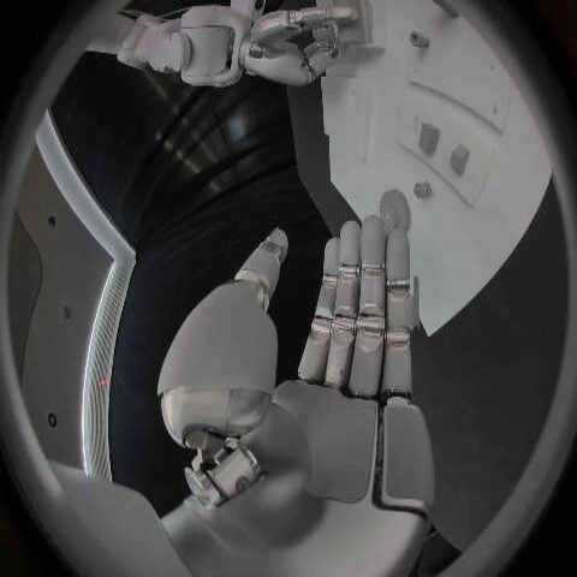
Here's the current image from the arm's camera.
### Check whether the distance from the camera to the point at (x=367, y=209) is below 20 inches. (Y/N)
Y.

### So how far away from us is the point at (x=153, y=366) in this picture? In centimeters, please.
That's 80.4 centimeters.

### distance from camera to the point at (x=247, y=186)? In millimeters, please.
Somewhere near 1283 millimeters.

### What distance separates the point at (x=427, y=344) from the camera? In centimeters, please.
Roughly 20.8 centimeters from the viewpoint.

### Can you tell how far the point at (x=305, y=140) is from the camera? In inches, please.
Depth: 17.5 inches.

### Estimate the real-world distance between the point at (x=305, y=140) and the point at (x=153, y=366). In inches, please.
50.9 inches

